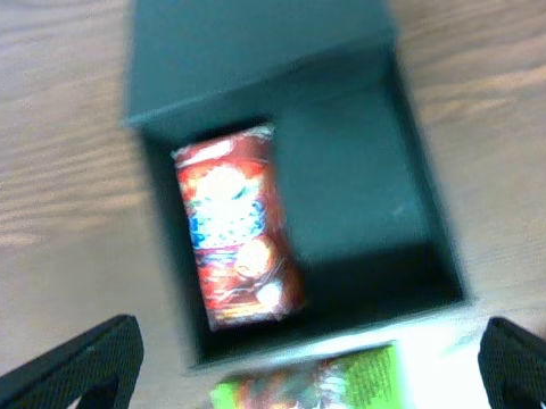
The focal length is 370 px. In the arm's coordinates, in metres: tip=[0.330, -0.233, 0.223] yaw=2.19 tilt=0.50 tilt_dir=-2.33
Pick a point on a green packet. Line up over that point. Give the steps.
Green packet: pixel (352, 381)
Where the gripper would land: (332, 253)
Gap right in the picture ~ 0.017 m
Gap up in the picture ~ -0.100 m
Picture right, in the arm's axes = (cos(yaw), sin(yaw)) = (cos(2.19), sin(2.19)) = (-0.580, 0.814)
Picture up, in the arm's axes = (-sin(yaw), cos(yaw)) = (-0.814, -0.580)
Move = gap right * picture right + gap up * picture up = 0.017 * (-0.580, 0.814) + (-0.100) * (-0.814, -0.580) = (0.072, 0.072) m
Goal = tip + move = (0.330, -0.233) + (0.072, 0.072) = (0.402, -0.161) m
Length of the move = sqrt(0.072**2 + 0.072**2) = 0.102 m
Lined up before the move (within 0.02 m)? 0.102 >= 0.02, so no
